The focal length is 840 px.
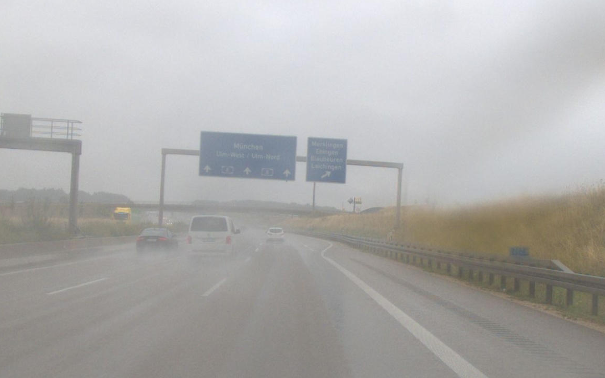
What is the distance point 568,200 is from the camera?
125 feet

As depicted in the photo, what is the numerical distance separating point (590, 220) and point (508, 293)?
11.5m

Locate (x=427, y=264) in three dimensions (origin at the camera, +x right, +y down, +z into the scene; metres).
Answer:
(5.46, 3.16, 36.69)

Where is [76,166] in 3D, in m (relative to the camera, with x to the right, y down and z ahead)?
(-11.89, -1.09, 44.75)

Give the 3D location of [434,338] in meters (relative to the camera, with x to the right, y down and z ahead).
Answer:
(1.86, 2.01, 11.80)

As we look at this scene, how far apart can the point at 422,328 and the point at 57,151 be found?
35136mm

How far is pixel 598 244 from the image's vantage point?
2705 centimetres

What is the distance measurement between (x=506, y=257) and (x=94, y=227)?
2985 centimetres

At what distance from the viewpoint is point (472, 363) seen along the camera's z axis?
977 cm

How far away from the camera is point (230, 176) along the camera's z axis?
3146 inches

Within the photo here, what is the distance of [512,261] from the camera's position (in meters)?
24.9

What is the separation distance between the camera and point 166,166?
79446 mm

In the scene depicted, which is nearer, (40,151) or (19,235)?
(19,235)

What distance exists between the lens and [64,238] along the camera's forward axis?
4069cm

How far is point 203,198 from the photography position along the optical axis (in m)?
79.9

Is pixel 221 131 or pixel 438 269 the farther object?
pixel 221 131

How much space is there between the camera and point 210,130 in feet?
262

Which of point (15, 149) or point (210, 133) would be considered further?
point (210, 133)

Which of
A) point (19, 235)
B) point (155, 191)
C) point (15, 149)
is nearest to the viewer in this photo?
point (19, 235)

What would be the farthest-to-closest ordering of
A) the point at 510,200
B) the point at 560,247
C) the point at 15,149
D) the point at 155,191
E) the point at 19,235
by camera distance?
the point at 155,191 > the point at 15,149 > the point at 19,235 > the point at 560,247 > the point at 510,200

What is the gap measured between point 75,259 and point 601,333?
71.6m

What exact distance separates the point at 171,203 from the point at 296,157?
12396 millimetres

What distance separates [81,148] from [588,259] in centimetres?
2896
